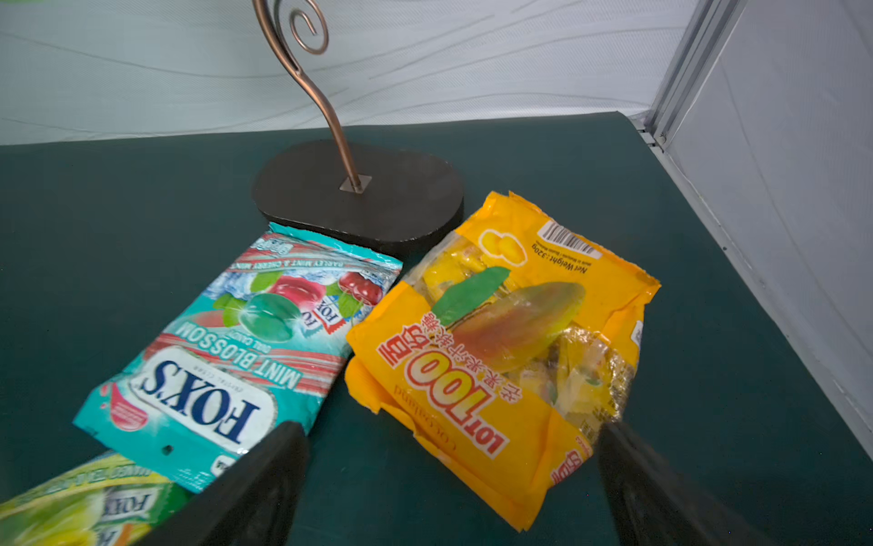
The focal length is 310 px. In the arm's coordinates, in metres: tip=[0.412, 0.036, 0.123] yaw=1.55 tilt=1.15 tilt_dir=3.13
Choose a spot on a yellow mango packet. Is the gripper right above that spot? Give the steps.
Yellow mango packet: pixel (498, 346)
Where the gripper would land: (451, 476)
Gap right in the image ≈ 0.028 m
Gap up in the image ≈ 0.059 m
Image right, in the arm's axes = (cos(yaw), sin(yaw)) = (cos(1.55), sin(1.55)) = (0.021, 1.000)
Image up, in the arm's axes = (-sin(yaw), cos(yaw)) = (-1.000, 0.021)
Move = gap right · image right + gap up · image up = 0.028 · (0.021, 1.000) + 0.059 · (-1.000, 0.021) = (-0.058, 0.029) m
Target = tip + move = (0.412, 0.036) + (-0.058, 0.029) = (0.354, 0.065) m
Length of the move = √((-0.058)² + 0.029²) = 0.065 m
Lined up (within 0.02 m)? 0.065 ≥ 0.02, so no
